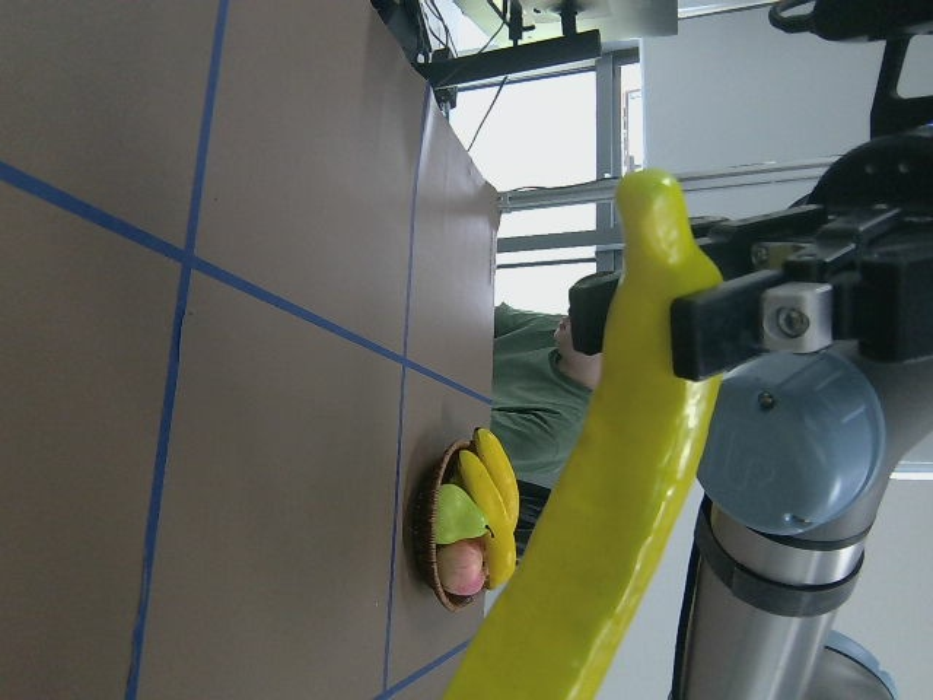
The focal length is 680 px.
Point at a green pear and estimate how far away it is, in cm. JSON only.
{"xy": [461, 521], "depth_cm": 86.2}
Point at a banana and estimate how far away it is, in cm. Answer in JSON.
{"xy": [487, 445], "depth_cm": 96.7}
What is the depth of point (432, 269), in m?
0.968
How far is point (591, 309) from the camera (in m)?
0.208
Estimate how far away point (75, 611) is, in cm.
39.9
